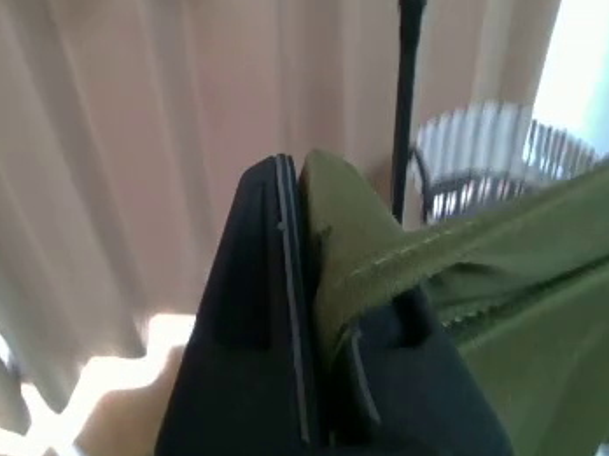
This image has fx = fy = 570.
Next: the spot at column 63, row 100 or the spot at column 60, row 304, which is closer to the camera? The spot at column 63, row 100.
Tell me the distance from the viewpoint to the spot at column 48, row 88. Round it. Approx. 0.76 metres.
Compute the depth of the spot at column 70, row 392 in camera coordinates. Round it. Approx. 1.10 metres.
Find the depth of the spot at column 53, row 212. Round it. Approx. 0.87 metres.
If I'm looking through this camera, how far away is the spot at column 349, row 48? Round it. Approx. 1.04 metres.
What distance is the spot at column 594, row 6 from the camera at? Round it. Approx. 1.28 metres.
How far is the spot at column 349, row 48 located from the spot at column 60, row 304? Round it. Approx. 0.70 metres.
